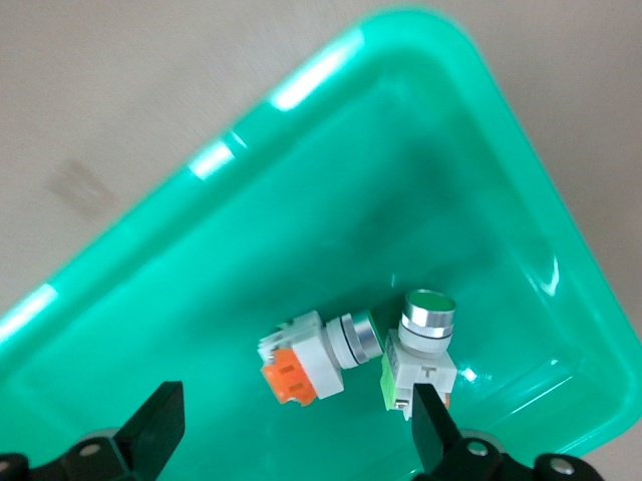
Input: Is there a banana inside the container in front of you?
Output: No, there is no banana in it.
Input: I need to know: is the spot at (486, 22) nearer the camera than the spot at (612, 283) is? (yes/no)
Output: Yes.
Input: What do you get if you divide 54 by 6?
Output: Dividing 54 by 6 gives 9.
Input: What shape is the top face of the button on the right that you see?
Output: Round
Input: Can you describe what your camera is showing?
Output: Two push-button switches with white bodies and silver rims lie in a shiny green plastic bin on a beige surface, with my black gripper fingers at the bottom edge.
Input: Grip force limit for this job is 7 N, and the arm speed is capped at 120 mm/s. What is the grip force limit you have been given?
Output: 7 N
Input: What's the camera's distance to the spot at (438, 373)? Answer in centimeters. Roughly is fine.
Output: 20
